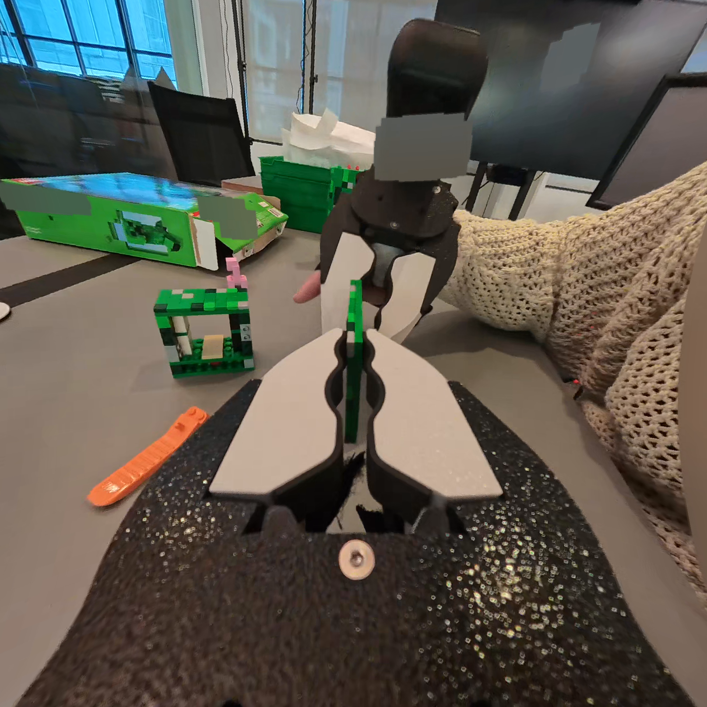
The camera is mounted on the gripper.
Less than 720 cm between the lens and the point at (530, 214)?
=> Yes
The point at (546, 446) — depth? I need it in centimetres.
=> 23.8 cm
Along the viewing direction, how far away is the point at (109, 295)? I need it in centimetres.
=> 34.1 cm
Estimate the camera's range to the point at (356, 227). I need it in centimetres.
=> 20.5 cm
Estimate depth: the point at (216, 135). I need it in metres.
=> 1.452 m
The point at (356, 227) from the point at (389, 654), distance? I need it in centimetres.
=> 20.9 cm
